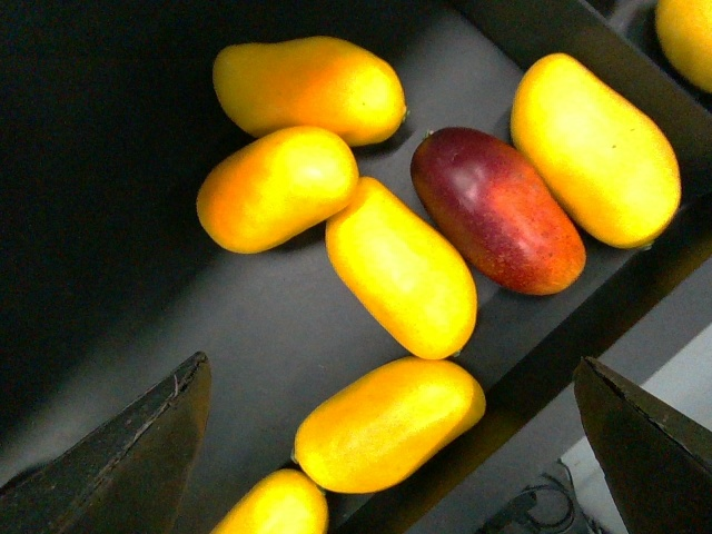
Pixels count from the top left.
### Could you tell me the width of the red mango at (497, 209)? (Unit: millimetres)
58

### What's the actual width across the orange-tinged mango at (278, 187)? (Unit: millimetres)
56

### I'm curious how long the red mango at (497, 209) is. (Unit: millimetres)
111

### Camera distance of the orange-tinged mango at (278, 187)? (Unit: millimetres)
227

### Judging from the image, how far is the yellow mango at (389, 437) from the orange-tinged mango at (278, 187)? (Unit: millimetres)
148

